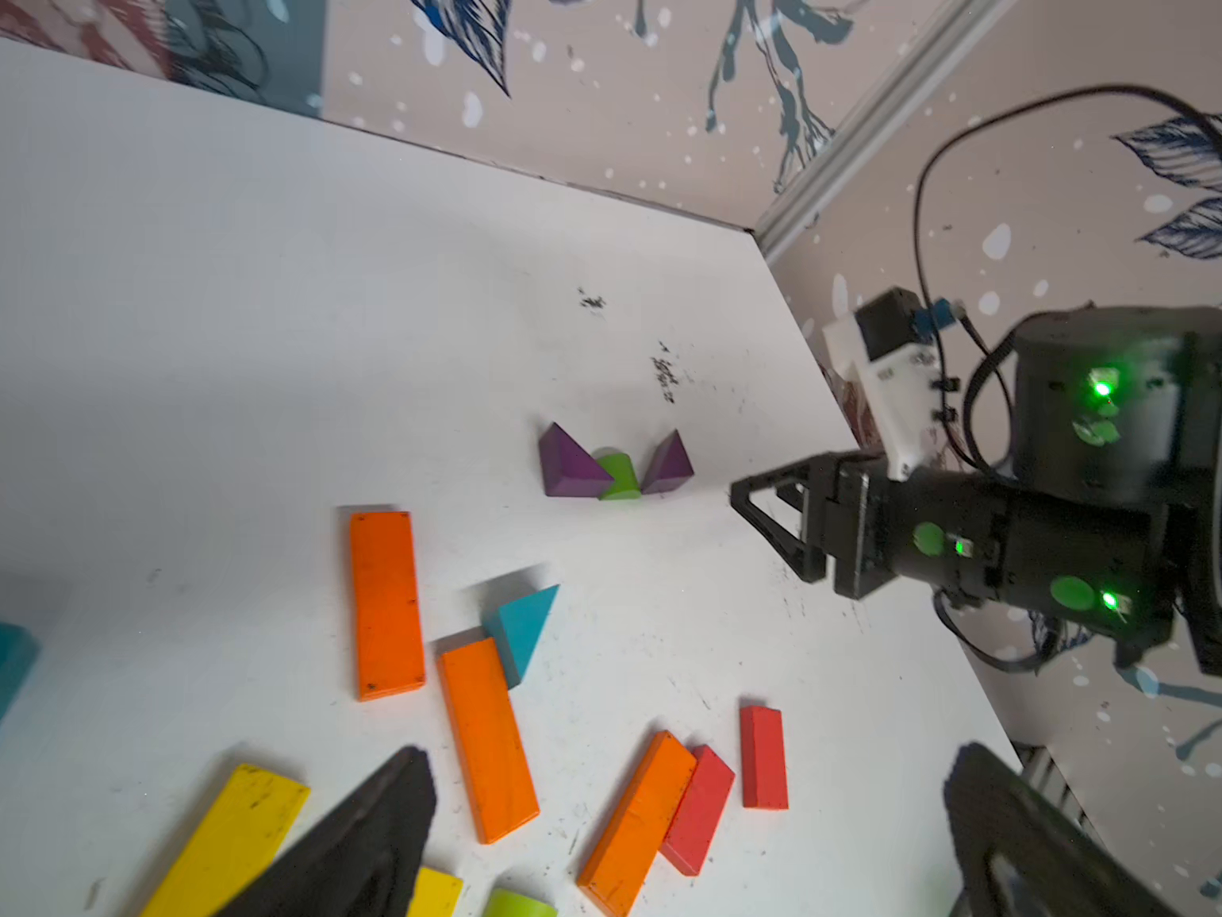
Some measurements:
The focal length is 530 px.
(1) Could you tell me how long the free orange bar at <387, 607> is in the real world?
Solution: It's 9.0 centimeters long.
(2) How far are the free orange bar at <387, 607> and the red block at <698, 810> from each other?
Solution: Close to 21.4 centimeters.
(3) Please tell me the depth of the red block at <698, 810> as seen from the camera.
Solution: 32.9 centimeters.
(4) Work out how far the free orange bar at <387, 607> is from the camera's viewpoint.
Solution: I'd estimate 27.5 centimeters.
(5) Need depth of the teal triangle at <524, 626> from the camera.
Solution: I'd say 29.8 centimeters.
